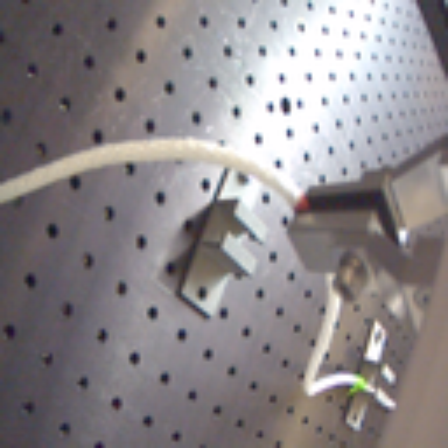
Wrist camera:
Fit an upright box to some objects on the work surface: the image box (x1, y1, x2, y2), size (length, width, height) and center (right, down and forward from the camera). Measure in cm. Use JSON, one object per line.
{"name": "gray metal bracket", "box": [182, 172, 266, 318], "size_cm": [8.1, 3.4, 3.0], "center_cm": [0.5, 0.8, 24.6]}

